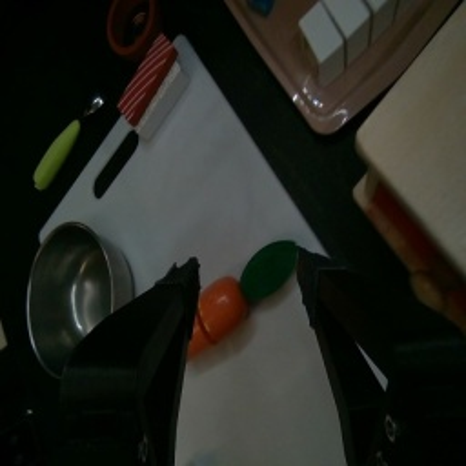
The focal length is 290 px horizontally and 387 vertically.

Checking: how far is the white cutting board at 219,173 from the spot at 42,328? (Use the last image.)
The actual distance between the white cutting board at 219,173 and the spot at 42,328 is close to 22.7 cm.
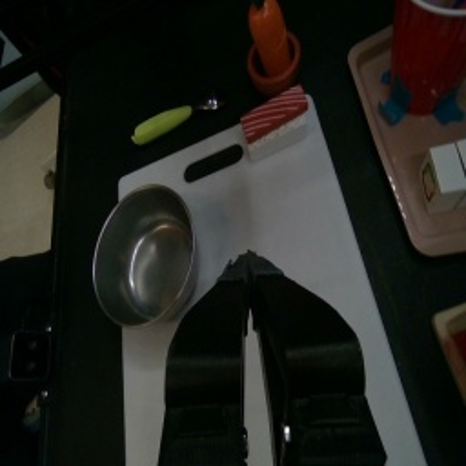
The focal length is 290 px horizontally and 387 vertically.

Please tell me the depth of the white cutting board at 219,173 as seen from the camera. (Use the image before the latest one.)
The white cutting board at 219,173 is at a depth of 28.8 cm.
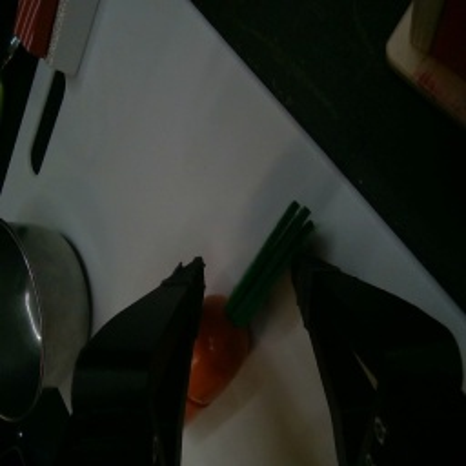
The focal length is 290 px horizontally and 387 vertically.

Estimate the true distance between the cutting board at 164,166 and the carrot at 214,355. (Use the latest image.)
From the cutting board at 164,166 to the carrot at 214,355 it is 10.0 cm.
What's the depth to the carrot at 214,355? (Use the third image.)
As far as I can tell, the carrot at 214,355 is 14.0 cm from the camera.
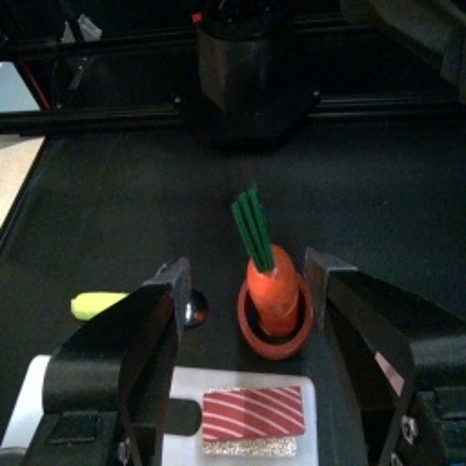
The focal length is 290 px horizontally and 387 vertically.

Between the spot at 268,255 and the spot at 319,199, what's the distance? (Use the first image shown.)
Taking depth into account, the spot at 268,255 and the spot at 319,199 are 6.0 cm apart.
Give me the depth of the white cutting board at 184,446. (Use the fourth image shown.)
Measured from the camera, the white cutting board at 184,446 is 23.4 cm away.
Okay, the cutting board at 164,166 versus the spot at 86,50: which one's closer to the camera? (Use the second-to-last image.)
Of the cutting board at 164,166 and the spot at 86,50, the shallower in depth is the cutting board at 164,166.
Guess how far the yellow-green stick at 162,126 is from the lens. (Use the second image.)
The camera is separated from the yellow-green stick at 162,126 by 39.3 cm.
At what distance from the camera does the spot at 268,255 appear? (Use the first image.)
The range from the camera to the spot at 268,255 is 24.3 cm.
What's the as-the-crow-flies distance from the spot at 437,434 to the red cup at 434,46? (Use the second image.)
Between the spot at 437,434 and the red cup at 434,46, the distance is 24.2 cm.
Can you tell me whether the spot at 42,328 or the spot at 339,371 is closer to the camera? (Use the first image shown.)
Of the spot at 42,328 and the spot at 339,371, the lower depth value goes to the spot at 339,371.
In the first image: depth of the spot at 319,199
The spot at 319,199 is at a depth of 25.4 cm.
